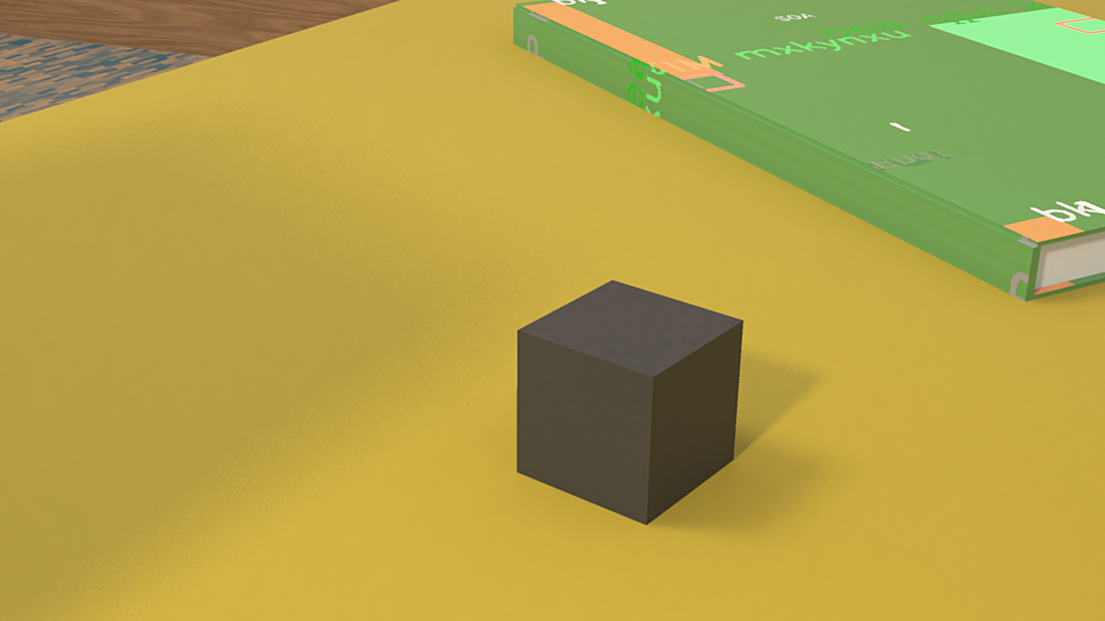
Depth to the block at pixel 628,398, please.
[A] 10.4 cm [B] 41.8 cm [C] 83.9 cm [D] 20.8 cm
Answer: [D] 20.8 cm
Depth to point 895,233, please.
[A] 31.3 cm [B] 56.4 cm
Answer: [A] 31.3 cm
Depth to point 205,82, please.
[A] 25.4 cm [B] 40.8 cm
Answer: [B] 40.8 cm
